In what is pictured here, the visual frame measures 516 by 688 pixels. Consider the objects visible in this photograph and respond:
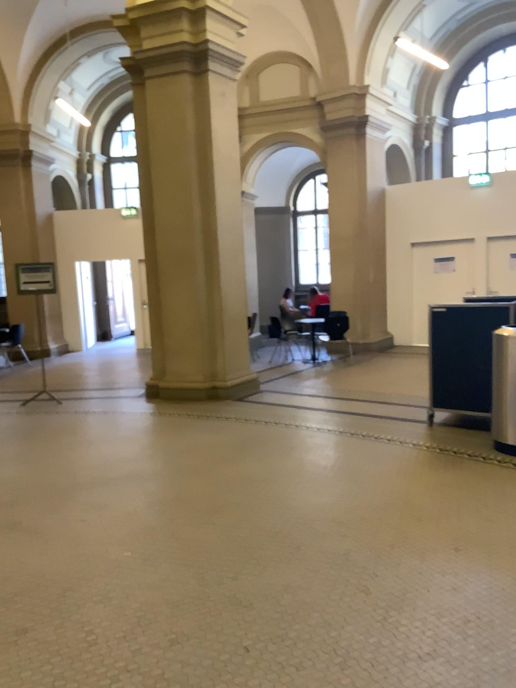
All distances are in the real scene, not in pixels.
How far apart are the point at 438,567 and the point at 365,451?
6.18ft

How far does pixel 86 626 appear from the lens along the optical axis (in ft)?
8.57

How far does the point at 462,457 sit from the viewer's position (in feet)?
15.1

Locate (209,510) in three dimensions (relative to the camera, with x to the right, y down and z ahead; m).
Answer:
(-0.31, 1.15, 3.80)

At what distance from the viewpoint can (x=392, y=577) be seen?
2.90 meters

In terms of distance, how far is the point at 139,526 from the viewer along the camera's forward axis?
360cm

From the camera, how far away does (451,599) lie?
2701mm

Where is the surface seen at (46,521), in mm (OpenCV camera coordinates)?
(-1366, 1197, 3740)

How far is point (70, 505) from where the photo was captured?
13.0 feet

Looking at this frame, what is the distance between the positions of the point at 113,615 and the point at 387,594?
130 centimetres

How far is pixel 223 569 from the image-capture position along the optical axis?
3039mm

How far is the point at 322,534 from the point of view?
3.38 metres

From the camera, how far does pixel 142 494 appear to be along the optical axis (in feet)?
13.5

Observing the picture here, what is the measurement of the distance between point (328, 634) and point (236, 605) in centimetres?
47

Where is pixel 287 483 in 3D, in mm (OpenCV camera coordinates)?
(224, 1075, 4219)
